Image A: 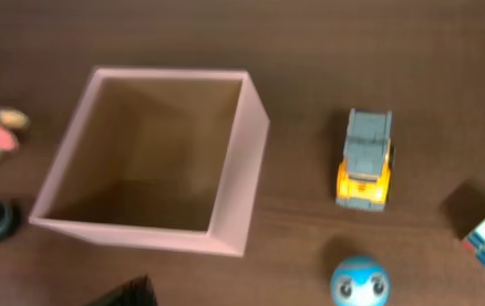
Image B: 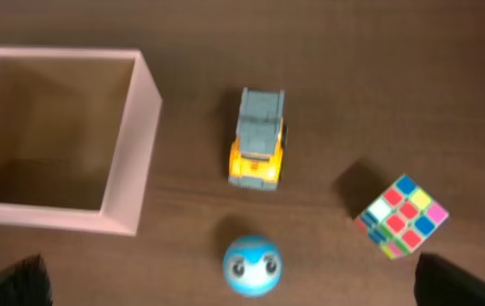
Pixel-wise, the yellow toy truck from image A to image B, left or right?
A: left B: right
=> A: left
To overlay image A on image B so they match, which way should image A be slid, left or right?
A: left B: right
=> A: left
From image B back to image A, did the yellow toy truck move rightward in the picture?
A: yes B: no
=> A: yes
